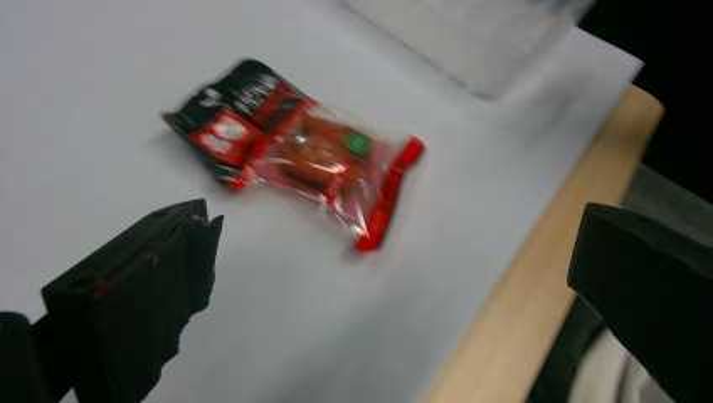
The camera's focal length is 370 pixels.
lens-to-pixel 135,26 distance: 31.0 centimetres
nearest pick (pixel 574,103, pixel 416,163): pixel 416,163
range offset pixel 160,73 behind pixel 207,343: 10.5 centimetres
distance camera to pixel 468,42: 32.0 centimetres
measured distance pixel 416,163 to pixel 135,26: 26.6 centimetres
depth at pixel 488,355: 21.5 centimetres
